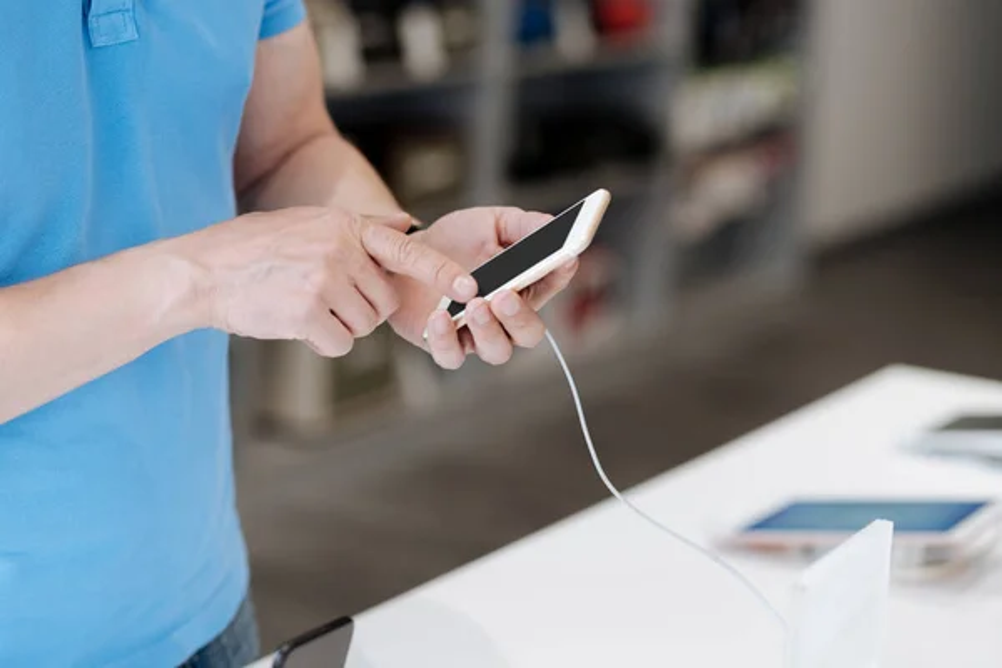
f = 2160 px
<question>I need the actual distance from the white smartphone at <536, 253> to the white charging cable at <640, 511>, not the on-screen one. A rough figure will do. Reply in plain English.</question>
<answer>About 0.2 m.</answer>
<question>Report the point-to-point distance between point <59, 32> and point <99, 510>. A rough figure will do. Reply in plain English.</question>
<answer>approx 0.3 m</answer>
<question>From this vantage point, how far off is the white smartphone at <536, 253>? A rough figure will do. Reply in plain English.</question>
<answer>Around 1.2 m.</answer>
